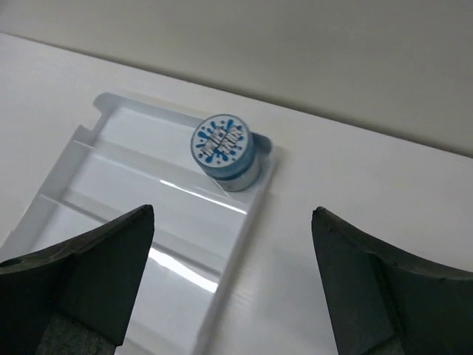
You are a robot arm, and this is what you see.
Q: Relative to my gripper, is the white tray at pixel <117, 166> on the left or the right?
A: left
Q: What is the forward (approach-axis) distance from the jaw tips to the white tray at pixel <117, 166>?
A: 7.0 in
